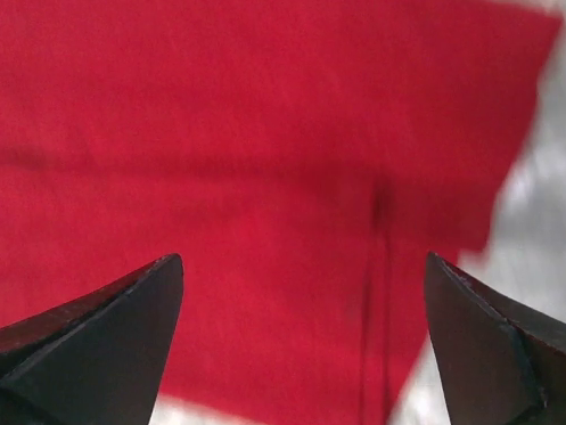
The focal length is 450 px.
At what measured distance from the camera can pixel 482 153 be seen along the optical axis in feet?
0.626

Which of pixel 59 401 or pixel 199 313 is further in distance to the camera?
pixel 199 313

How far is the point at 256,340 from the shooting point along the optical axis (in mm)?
236

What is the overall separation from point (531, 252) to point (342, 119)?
4.21 inches

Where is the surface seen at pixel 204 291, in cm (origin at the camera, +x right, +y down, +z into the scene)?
(-4.0, 4.0, 23.4)

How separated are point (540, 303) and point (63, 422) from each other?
0.663ft

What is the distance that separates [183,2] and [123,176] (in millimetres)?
86

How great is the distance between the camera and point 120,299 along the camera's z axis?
0.106m

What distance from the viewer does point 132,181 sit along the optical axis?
0.226m

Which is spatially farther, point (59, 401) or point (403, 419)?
point (403, 419)

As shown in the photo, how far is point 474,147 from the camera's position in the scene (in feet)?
0.626

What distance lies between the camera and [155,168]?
0.221 meters

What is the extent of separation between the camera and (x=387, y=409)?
0.234m

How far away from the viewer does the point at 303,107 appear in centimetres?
20.2

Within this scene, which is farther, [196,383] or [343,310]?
[196,383]

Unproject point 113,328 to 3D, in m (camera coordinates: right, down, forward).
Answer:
(-0.038, 0.026, 0.103)

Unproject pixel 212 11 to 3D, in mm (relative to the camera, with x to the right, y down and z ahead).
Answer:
(-31, -88, 198)

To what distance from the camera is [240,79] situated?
20.4cm

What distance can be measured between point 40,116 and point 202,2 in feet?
0.327

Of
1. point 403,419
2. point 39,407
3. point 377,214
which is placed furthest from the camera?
point 403,419

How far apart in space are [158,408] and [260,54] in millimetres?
205

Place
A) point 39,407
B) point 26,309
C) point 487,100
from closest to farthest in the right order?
point 39,407
point 487,100
point 26,309

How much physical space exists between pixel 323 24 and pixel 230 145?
6.8 centimetres
